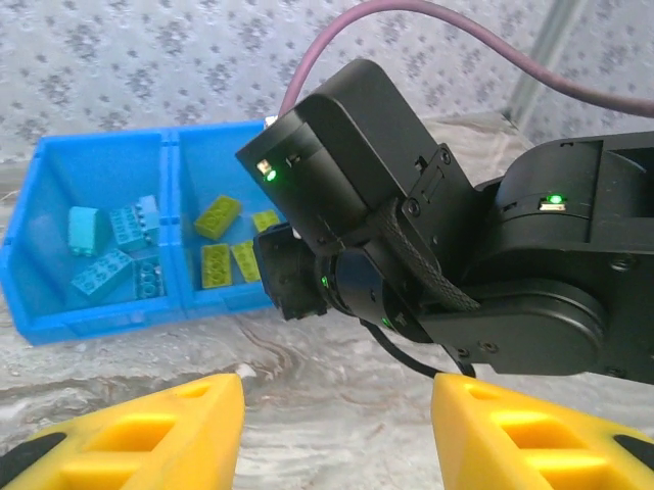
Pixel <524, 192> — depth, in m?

0.142 metres

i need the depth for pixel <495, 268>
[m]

0.131 metres

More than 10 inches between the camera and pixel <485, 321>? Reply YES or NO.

NO

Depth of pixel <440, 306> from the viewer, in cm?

14.9 centimetres

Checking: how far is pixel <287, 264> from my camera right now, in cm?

26.6 centimetres

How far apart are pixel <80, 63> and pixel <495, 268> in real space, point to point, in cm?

64.9 centimetres

